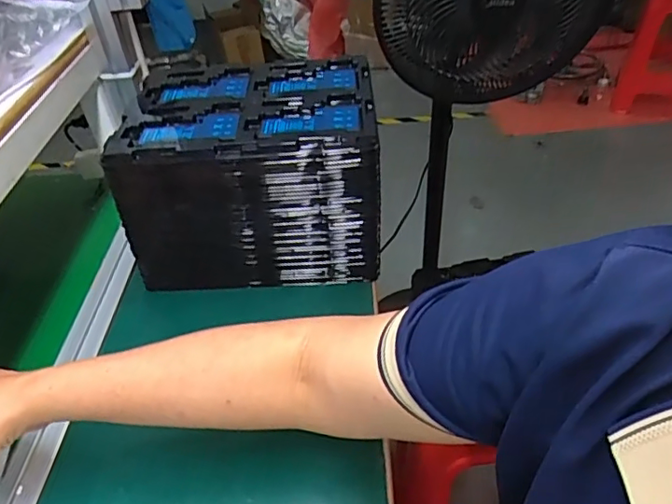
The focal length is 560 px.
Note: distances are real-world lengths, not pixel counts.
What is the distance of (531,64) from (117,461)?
719 mm

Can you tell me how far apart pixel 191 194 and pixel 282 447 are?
0.263 metres

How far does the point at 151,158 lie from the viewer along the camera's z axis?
548 mm

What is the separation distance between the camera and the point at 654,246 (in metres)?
0.227

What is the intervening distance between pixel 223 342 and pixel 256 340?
0.084 ft

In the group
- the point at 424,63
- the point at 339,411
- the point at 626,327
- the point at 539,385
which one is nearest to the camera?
the point at 626,327

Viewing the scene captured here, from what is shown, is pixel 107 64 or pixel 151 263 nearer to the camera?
pixel 151 263

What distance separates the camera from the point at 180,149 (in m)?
0.548

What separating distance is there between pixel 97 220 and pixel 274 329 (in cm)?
49.9

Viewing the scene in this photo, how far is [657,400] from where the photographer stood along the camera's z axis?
0.215m

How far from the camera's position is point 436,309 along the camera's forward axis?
343 mm

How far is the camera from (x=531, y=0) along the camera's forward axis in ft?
2.394

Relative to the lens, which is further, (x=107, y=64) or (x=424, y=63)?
(x=424, y=63)

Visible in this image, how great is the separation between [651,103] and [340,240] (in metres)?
1.740

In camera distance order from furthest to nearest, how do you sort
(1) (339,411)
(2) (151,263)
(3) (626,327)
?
(2) (151,263) > (1) (339,411) > (3) (626,327)

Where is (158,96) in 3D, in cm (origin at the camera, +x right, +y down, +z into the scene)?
(-21.3, -18.6, 67.2)

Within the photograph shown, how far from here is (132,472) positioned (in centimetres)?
48.3

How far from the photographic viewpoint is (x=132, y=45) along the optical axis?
73.9cm

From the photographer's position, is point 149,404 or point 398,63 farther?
point 398,63

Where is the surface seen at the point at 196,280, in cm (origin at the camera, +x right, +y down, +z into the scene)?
(-16.0, 3.3, 64.6)

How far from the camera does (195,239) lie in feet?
2.006

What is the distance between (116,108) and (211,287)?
0.977 ft

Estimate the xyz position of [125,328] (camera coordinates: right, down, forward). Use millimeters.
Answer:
(-250, 91, 668)
